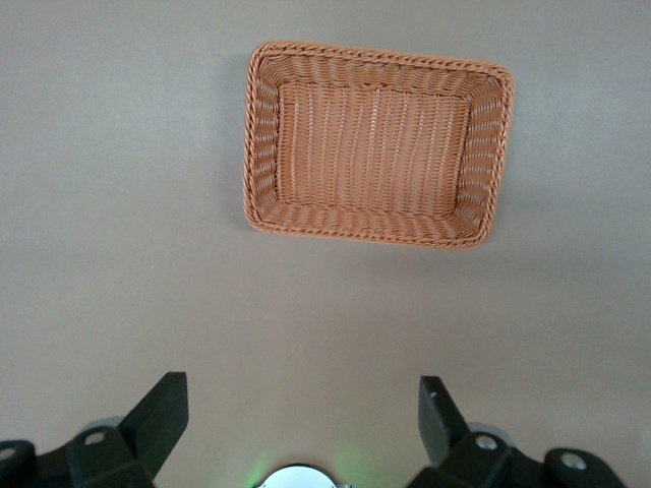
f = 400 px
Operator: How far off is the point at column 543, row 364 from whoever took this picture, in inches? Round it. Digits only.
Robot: 26
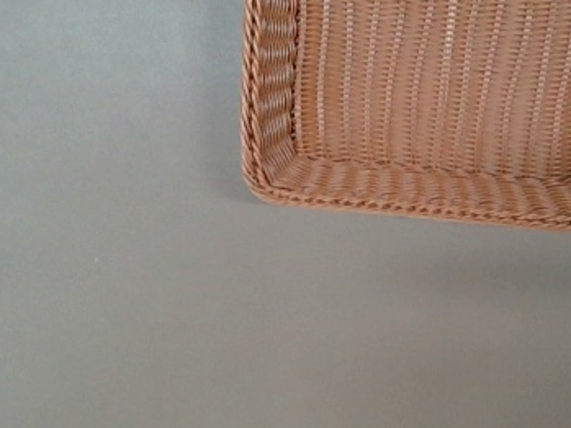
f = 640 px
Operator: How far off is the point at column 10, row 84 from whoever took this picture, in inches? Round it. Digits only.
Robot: 25
